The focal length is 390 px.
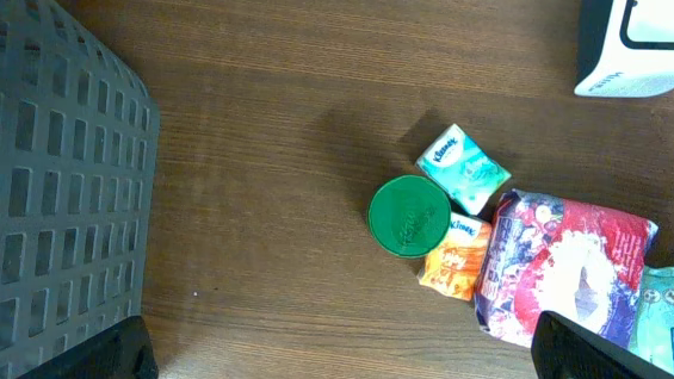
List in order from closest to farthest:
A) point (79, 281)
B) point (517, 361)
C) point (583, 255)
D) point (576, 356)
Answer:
point (576, 356)
point (79, 281)
point (583, 255)
point (517, 361)

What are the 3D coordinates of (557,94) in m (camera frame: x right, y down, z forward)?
(0.223, -0.096, 0.386)

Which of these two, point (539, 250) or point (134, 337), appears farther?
point (539, 250)

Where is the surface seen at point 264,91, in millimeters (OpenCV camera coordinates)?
(-75, -101, 403)

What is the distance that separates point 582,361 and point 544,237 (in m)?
0.279

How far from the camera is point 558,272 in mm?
317

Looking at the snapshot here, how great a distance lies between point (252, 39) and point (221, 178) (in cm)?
14.7

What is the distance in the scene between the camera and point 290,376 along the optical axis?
0.388 m

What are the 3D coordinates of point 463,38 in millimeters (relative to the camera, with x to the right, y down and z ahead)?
(129, -154, 395)

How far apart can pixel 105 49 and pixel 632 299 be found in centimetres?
48.2

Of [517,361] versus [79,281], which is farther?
[517,361]

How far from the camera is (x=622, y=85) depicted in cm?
35.4

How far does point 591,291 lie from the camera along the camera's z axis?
31.3cm

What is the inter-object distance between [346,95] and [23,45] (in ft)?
0.845

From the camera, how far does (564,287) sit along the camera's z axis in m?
0.315

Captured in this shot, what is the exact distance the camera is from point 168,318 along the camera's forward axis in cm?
39.8

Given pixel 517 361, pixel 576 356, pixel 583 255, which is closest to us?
pixel 576 356

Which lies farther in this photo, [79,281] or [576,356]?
[79,281]

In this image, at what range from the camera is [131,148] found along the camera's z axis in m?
0.354

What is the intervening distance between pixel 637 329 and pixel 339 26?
40.0 cm

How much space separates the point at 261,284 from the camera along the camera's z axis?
394 mm

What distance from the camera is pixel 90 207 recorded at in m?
0.295

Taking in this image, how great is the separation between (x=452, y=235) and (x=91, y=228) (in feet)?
0.987
